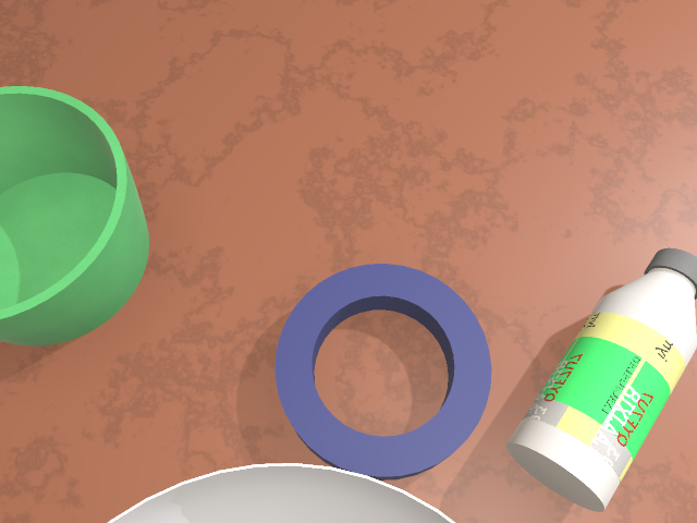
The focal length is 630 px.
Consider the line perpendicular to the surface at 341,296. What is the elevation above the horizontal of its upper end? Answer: 90 degrees.
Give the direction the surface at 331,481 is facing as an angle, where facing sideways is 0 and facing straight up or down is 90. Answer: 18 degrees.
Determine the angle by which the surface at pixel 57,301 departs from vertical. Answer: 5 degrees.
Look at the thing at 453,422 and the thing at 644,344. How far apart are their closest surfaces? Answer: 1.7cm.
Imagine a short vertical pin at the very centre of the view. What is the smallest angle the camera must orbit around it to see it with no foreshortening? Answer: 67 degrees.
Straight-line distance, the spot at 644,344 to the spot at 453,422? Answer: 10.1cm.
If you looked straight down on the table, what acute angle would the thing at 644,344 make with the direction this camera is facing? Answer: 38 degrees.
